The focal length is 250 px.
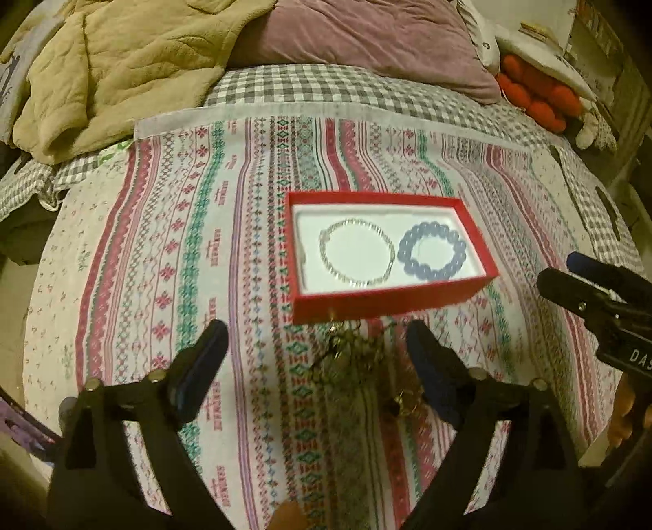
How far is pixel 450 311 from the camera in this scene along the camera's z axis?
21.3 cm

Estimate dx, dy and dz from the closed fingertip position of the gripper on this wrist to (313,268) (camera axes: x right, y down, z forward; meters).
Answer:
(-0.001, -0.027, 0.055)

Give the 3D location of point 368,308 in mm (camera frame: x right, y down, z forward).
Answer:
(39, 38, 182)

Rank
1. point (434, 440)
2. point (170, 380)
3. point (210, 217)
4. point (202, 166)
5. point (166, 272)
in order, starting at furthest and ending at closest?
1. point (202, 166)
2. point (210, 217)
3. point (166, 272)
4. point (434, 440)
5. point (170, 380)

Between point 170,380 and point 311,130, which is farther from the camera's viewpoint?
point 311,130

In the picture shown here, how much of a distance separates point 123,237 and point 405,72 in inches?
26.23

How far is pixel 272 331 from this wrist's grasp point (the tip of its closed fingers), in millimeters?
71

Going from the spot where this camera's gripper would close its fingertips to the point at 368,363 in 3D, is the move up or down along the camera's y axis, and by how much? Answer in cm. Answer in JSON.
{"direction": "down", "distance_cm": 4.9}

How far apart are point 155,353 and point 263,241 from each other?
0.467 ft

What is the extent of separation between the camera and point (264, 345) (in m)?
0.183

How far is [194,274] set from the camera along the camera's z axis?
0.206 meters

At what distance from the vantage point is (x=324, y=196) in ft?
0.667

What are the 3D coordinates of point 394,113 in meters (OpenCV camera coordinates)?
(0.126, -0.230, 0.340)

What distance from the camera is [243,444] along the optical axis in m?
0.142

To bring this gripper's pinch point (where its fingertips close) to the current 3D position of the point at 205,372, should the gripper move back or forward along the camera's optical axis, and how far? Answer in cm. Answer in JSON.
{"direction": "back", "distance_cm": 4.8}

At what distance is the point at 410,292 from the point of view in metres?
0.168

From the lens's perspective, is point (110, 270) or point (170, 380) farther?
point (110, 270)

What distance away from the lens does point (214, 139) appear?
0.987ft

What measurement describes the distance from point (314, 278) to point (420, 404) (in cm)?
13.9

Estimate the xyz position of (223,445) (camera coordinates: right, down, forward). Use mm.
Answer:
(-69, 140, 139)

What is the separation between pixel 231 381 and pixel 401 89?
53.7 cm

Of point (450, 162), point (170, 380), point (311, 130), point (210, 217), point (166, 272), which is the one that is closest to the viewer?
point (170, 380)

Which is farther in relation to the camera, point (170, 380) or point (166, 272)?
point (166, 272)

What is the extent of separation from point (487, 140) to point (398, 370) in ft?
1.466

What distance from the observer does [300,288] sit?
0.168 meters

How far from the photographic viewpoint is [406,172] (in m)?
0.306

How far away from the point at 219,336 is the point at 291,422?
0.106m
